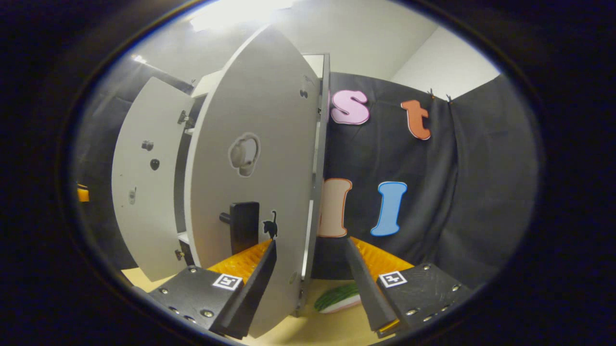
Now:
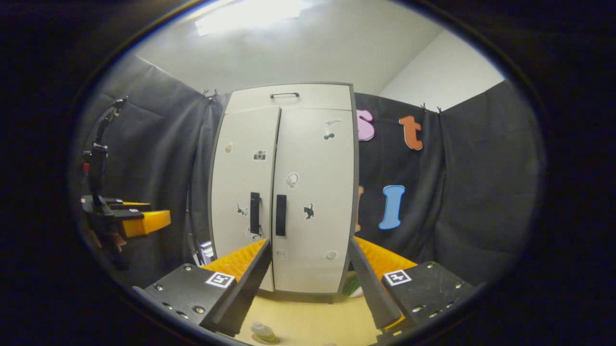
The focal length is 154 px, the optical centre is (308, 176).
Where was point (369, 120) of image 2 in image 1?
[363, 101]
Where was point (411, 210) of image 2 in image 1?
[414, 214]
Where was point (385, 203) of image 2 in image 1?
[381, 203]
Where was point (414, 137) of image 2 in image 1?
[420, 125]
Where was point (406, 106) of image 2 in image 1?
[411, 91]
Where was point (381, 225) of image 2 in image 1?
[374, 230]
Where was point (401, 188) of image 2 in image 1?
[402, 186]
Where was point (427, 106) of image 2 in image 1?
[435, 93]
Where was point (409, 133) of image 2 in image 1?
[413, 119]
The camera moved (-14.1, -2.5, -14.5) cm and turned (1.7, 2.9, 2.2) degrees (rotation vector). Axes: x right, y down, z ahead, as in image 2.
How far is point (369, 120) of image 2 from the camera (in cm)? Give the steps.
In image 1: (363, 101)
Lens distortion: too large to triangulate
Depth ≈ 80.8 cm
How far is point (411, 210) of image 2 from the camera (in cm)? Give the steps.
In image 1: (414, 214)
Lens distortion: too large to triangulate
Depth ≈ 79.5 cm
